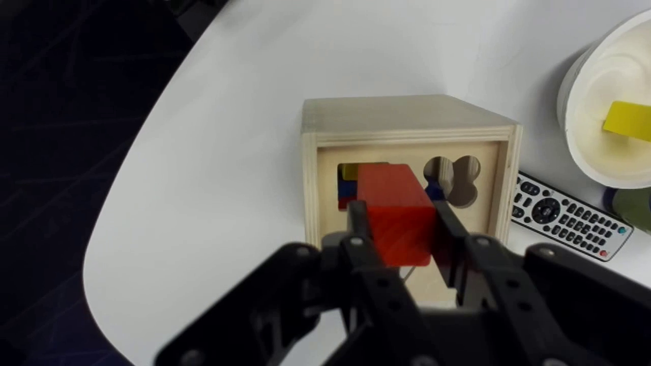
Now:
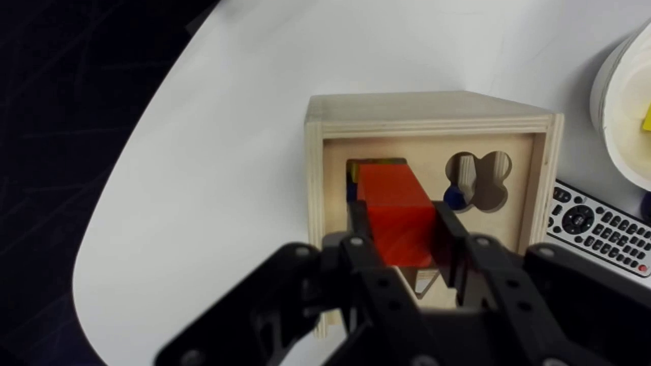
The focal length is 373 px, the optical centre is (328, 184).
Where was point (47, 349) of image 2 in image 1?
[43, 338]
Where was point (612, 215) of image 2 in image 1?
[576, 207]
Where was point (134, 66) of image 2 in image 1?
[125, 59]
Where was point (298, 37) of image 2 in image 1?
[293, 46]
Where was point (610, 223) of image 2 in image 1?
[574, 213]
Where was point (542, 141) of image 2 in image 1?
[506, 148]
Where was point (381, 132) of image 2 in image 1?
[367, 141]
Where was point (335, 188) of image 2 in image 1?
[328, 188]
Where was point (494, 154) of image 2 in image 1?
[467, 158]
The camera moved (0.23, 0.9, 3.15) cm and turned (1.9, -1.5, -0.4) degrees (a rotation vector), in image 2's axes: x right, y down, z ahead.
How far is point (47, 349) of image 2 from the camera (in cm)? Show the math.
Match in image 1: (43, 338)
Lens distortion: small
Corrected for the turn = (43, 338) rotated by (-1.9, 1.5, 0.4) degrees = (53, 348)
Parallax in x = 53 - 47 = 6 px, too small to triangulate
Depth ≈ 132.3 cm
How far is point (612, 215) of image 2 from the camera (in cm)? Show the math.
Match in image 1: (576, 207)
Lens distortion: small
Corrected for the turn = (576, 207) rotated by (-1.9, 1.5, 0.4) degrees = (591, 222)
Parallax in x = 591 - 612 = -21 px
Pixels from centre = 591 - 328 = 263 px
Depth = (focal length · move right - pixels from centre · move ahead) / parallax = (373 · 0.23 - 263 · 3.15) / (-21) = (85.79 - 828.45) / (-21) = -742.66 / (-21) = 35.4 cm
